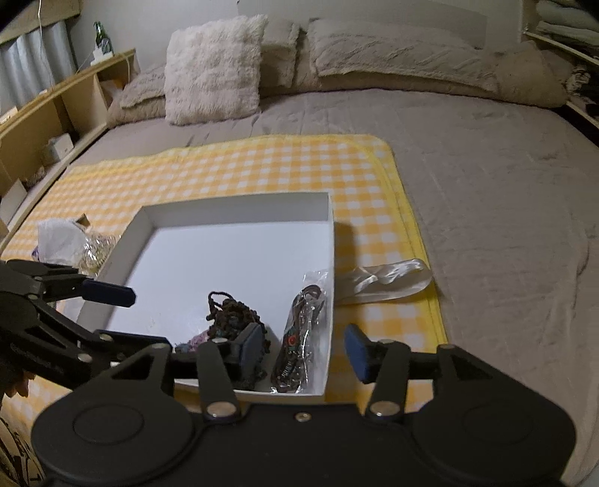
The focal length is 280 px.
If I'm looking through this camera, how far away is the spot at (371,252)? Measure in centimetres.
approximately 36.3 cm
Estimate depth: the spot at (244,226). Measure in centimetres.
approximately 41.5 cm
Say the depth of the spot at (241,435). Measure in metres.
approximately 0.047 m
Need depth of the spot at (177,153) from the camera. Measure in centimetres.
approximately 62.6 cm
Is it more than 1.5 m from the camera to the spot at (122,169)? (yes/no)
no
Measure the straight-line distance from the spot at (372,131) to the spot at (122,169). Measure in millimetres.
approximately 669 mm
